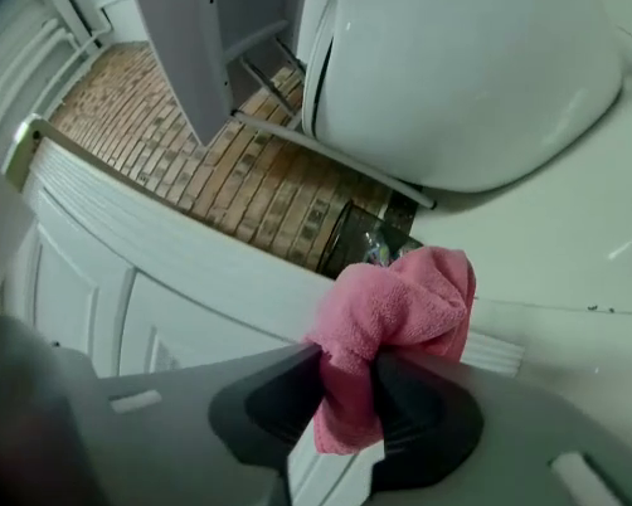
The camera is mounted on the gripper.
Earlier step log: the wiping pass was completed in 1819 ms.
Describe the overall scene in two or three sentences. The view looks down, at a tilt, into a room with white panelled surfaces and a brown floor patterned like bricks or narrow planks. A smooth, glossy white object fills the upper right, with a pale metal-looking frame and a dark bin-like container nearby. In the foreground, a gripper with black tips is in front of the white panels.
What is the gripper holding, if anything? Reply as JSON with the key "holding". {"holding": "pink cloth"}
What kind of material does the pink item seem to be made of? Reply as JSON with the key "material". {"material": "soft, fluffy fabric"}
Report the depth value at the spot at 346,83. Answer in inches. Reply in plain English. Maybe 8.5 inches.
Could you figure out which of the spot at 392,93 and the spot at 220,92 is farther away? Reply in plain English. It would be the spot at 220,92.
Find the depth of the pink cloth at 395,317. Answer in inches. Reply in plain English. 3.4 inches from the camera.
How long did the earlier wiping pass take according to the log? The wiping pass took 1819 ms.
